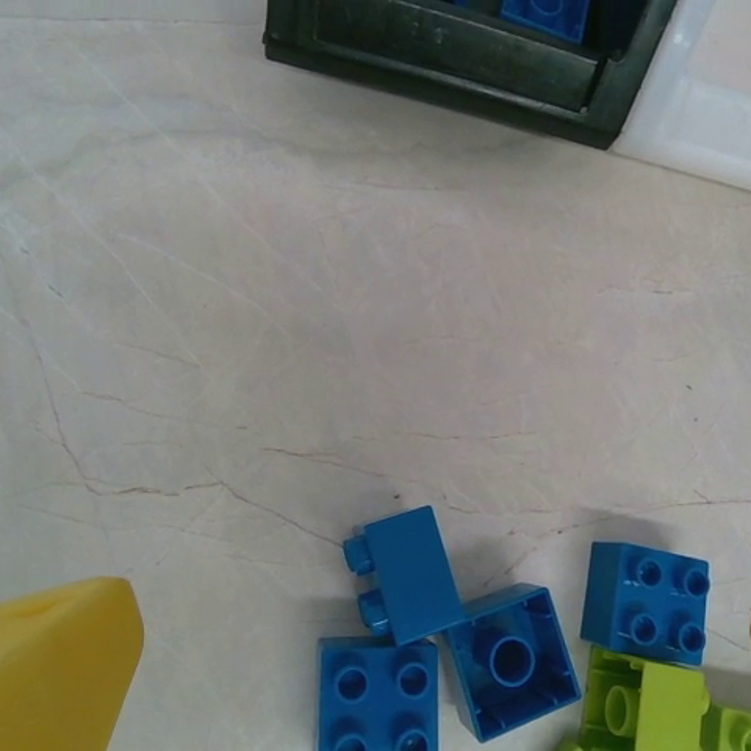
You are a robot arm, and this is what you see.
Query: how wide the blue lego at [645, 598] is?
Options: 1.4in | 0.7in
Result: 1.4in
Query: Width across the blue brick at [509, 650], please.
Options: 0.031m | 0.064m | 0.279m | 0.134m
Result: 0.031m
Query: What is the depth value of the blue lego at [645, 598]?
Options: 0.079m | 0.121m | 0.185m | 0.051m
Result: 0.185m
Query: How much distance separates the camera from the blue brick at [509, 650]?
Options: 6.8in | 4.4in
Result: 6.8in
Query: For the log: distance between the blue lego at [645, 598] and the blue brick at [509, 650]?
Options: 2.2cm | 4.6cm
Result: 4.6cm
